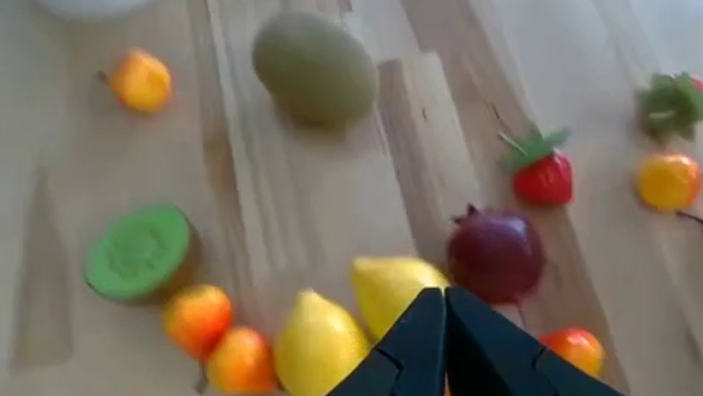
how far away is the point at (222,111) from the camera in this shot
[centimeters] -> about 29.8 cm
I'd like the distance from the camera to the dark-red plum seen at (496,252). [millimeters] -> about 217 mm
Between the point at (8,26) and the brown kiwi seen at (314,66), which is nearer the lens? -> the brown kiwi seen at (314,66)
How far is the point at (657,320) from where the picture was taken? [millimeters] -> about 236 mm
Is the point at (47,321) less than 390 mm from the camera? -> yes
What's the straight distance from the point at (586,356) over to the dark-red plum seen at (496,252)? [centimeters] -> about 6.4 cm
